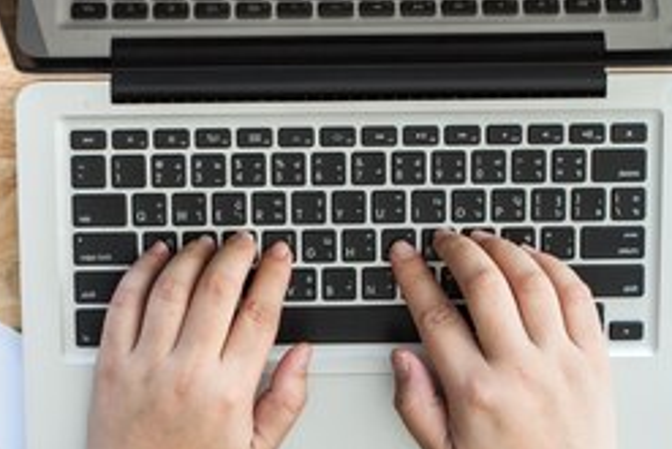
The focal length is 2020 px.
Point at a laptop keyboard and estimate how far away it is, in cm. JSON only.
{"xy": [363, 208], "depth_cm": 96.7}
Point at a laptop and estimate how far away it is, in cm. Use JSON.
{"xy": [368, 153], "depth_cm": 96.5}
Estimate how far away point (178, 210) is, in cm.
97.0
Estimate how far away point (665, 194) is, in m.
0.964
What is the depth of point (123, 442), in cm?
96.3
